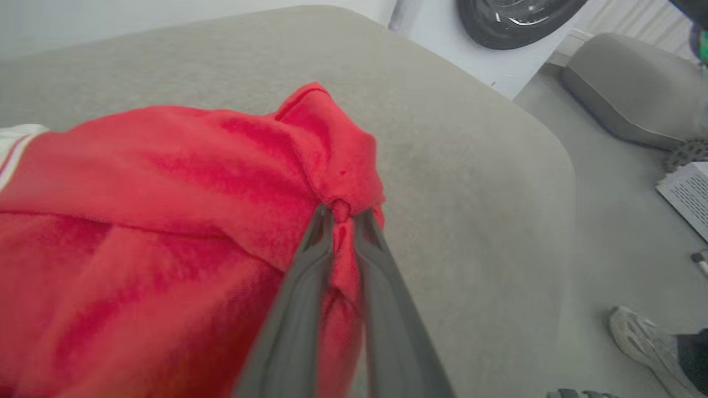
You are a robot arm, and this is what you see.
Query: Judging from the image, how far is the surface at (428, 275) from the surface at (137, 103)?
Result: 0.245 m.
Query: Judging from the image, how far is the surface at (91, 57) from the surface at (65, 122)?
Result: 0.096 m.
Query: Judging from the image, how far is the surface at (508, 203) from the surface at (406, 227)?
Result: 0.126 m.
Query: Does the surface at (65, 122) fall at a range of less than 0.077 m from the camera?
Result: No.
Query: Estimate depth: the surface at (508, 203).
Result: 0.256 m.
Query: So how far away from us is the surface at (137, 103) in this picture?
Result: 0.197 m.
